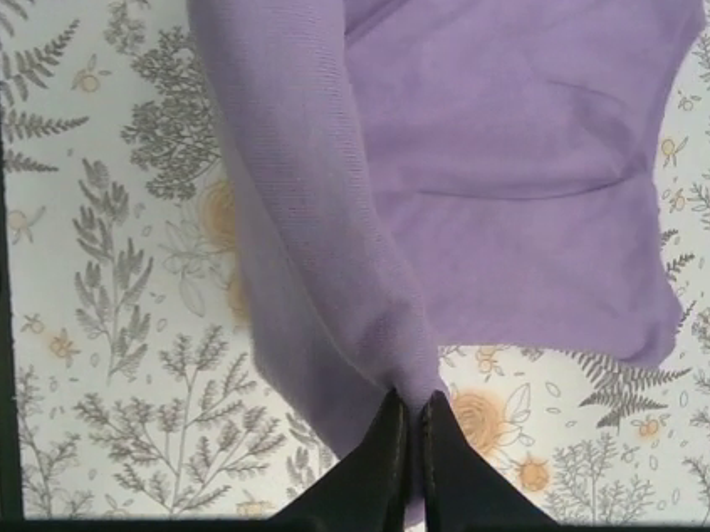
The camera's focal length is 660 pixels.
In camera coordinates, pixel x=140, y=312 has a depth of 342 millimeters.
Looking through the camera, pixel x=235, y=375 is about 352 millimeters away.
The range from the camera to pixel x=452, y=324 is 365 millimeters.
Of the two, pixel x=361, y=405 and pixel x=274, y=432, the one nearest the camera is pixel x=361, y=405.
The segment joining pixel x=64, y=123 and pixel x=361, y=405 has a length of 239 millimeters.
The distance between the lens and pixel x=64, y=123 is 329 millimeters.
